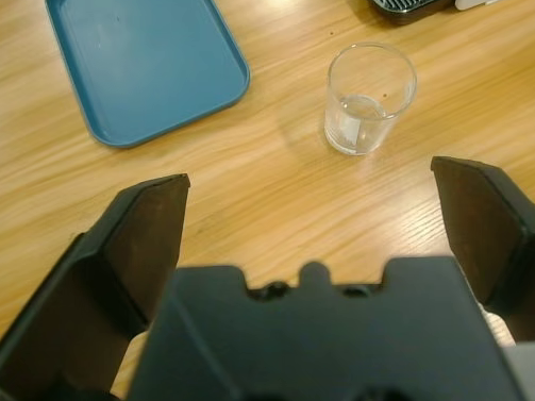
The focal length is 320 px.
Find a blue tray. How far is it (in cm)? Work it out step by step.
Position in the image: (154, 60)
Edge pixels: (68, 72), (218, 12)
Size in pixels = √((218 − 68)² + (72 − 12)²) = 162 px
Actual size ≈ 17.5 cm
Distance = focal length × actual size / size in pixels = 320 × 17.5 / 162 = 34.6 cm
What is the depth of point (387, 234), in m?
0.31
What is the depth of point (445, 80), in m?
0.35
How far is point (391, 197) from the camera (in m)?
0.32
